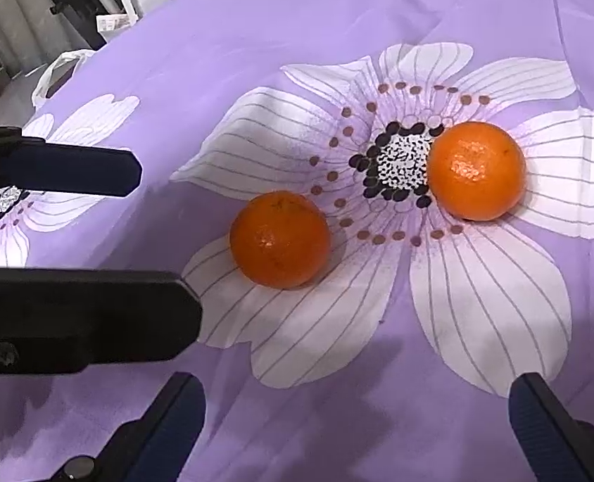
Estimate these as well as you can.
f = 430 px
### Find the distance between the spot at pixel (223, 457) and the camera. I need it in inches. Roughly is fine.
6 in

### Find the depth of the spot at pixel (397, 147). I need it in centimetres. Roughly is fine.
22 cm

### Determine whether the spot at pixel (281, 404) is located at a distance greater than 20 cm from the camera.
no

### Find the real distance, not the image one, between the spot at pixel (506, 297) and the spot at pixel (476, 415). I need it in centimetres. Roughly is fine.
5 cm

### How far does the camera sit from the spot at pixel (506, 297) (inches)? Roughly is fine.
6 in

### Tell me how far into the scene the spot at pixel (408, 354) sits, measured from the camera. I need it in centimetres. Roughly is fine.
16 cm

